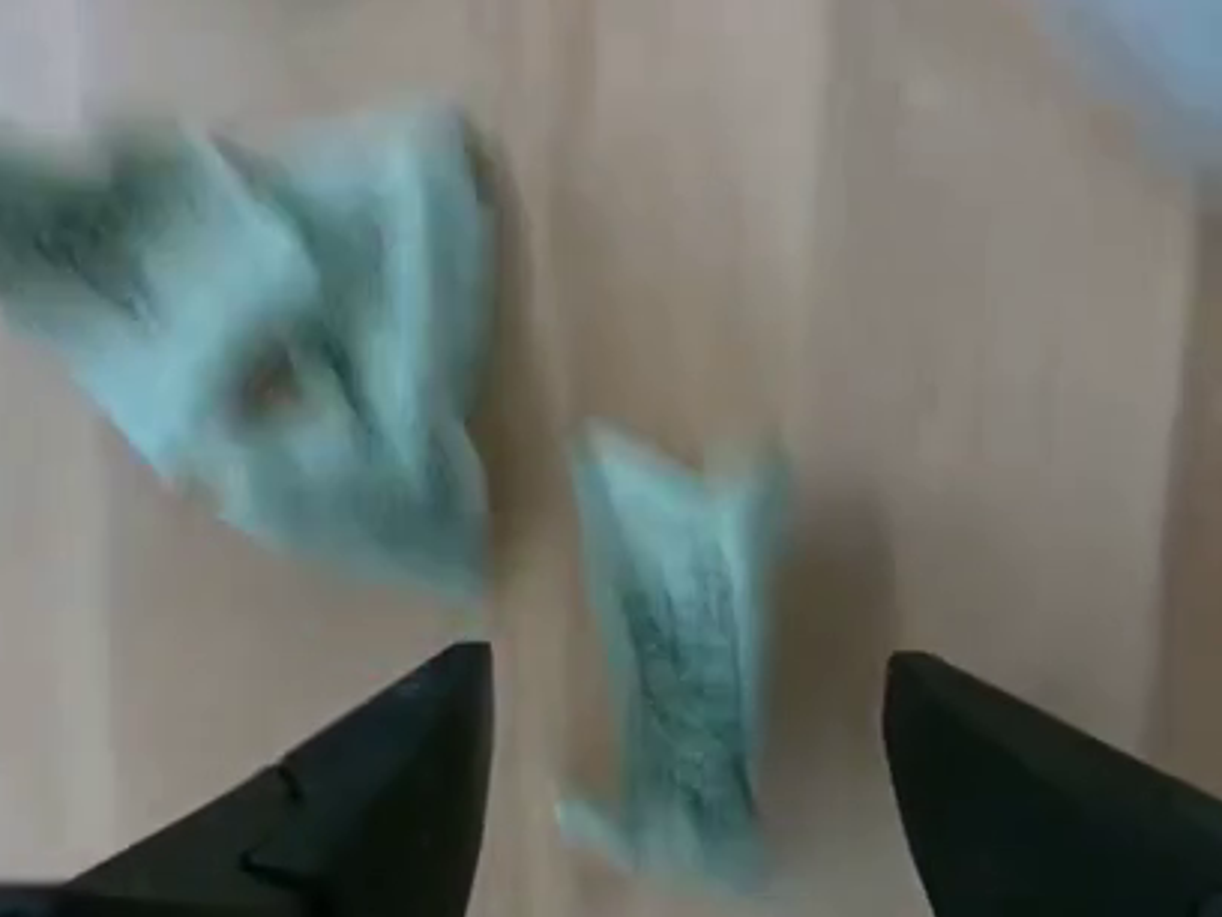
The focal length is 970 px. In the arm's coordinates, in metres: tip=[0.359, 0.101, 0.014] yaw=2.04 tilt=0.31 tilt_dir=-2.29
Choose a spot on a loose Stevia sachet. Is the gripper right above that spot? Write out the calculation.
Loose Stevia sachet: at (678, 690)
Going straight down, the gripper lands at: (708, 682)
Gap right in the picture ~ -0.003 m
Gap up in the picture ~ -0.001 m
Picture right, in the arm's axes = (cos(yaw), sin(yaw)) = (cos(2.04), sin(2.04)) = (-0.452, 0.892)
Picture up, in the arm's axes = (-sin(yaw), cos(yaw)) = (-0.892, -0.452)
Move = gap right * picture right + gap up * picture up = -0.003 * (-0.452, 0.892) + (-0.001) * (-0.892, -0.452) = (0.002, -0.002) m
New position = tip + move = (0.359, 0.101) + (0.002, -0.002) = (0.361, 0.099) m
Distance to move = sqrt(0.002**2 + (-0.002)**2) = 0.003 m
Lined up (within 0.02 m)? 0.003 < 0.02, so yes
